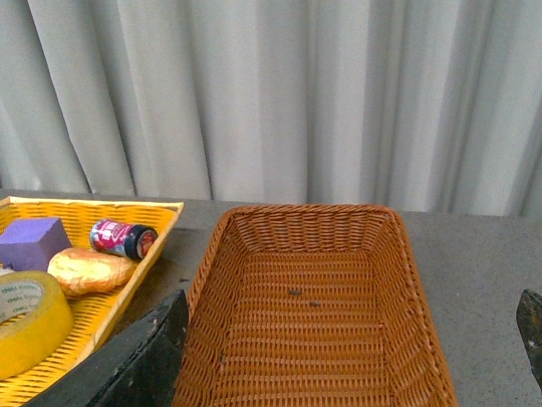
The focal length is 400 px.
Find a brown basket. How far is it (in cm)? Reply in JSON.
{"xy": [206, 295], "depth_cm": 42.3}
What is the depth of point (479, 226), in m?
0.65
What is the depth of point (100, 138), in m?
0.66
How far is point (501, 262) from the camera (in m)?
0.57
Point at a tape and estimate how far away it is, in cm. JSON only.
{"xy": [19, 325], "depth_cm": 38.9}
